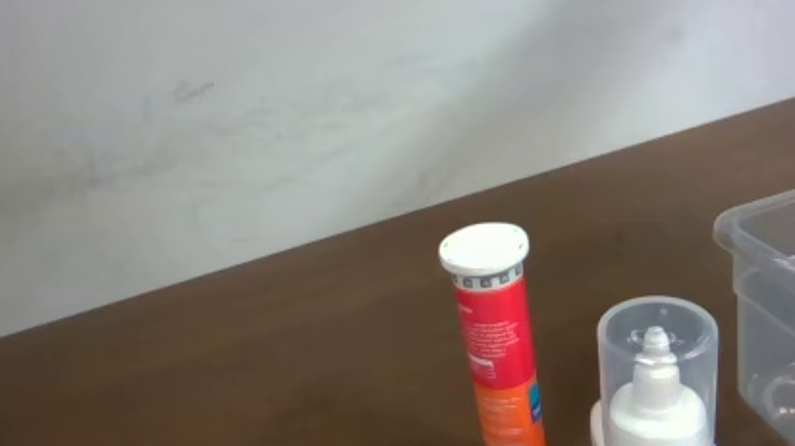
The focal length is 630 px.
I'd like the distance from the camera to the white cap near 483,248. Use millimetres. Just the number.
241

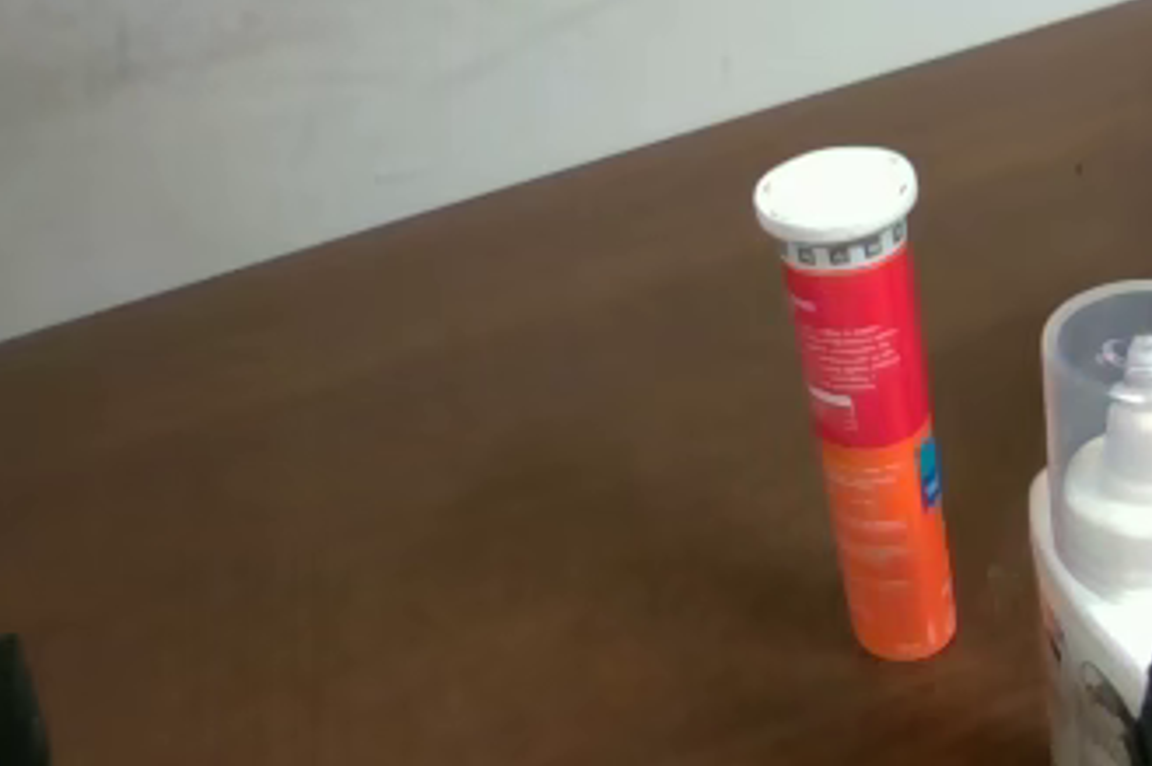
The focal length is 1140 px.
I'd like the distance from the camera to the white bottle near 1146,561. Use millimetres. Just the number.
180

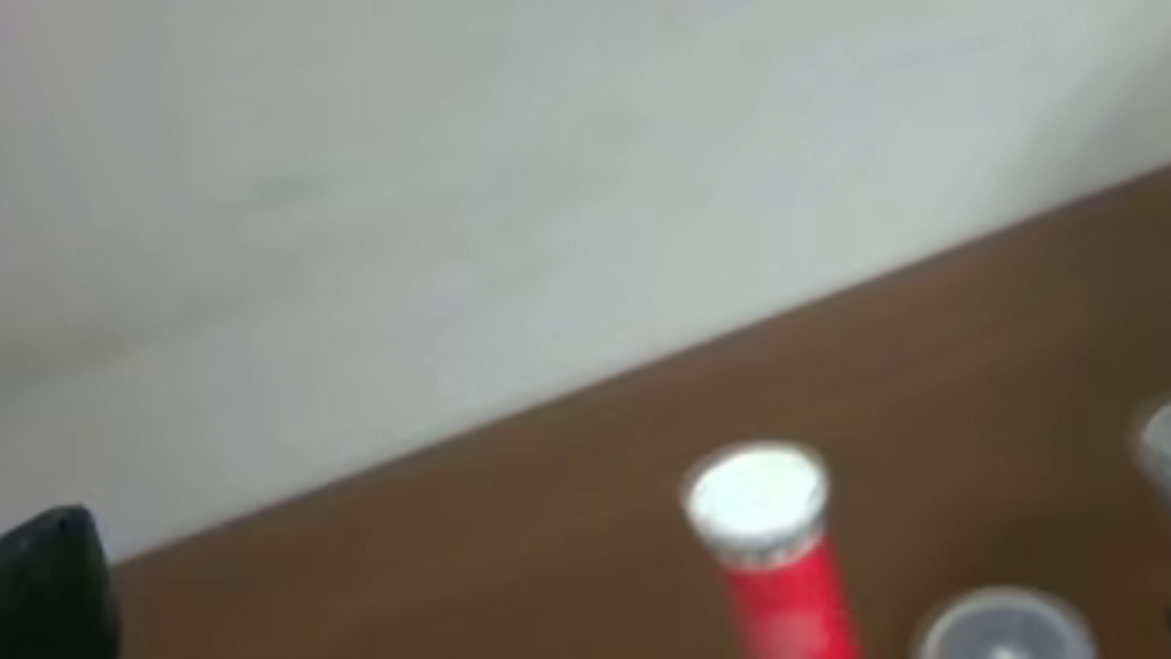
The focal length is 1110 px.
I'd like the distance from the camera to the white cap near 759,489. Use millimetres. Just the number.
277

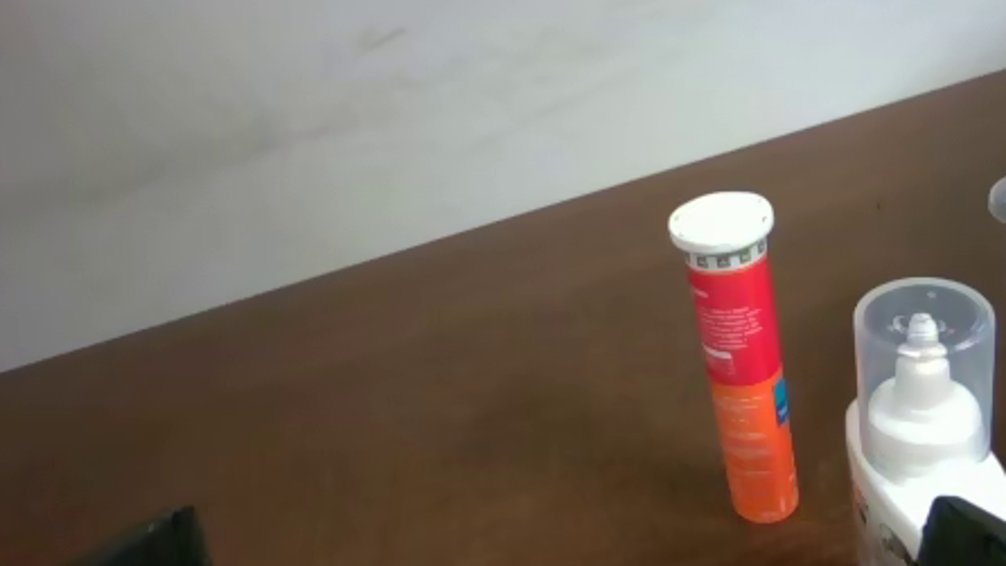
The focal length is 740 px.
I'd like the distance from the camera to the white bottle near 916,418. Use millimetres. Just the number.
178

